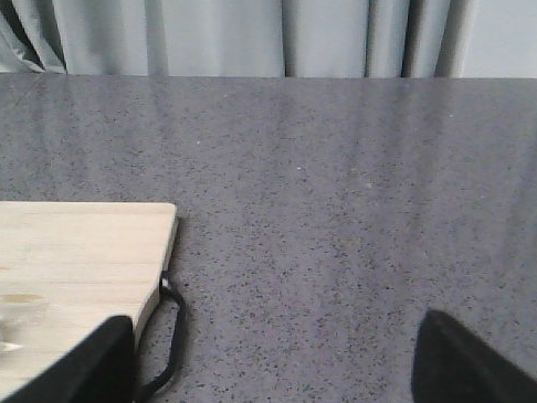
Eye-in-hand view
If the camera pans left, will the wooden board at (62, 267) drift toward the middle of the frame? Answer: yes
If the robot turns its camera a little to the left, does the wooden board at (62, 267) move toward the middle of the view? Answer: yes
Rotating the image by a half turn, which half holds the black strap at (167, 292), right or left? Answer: right
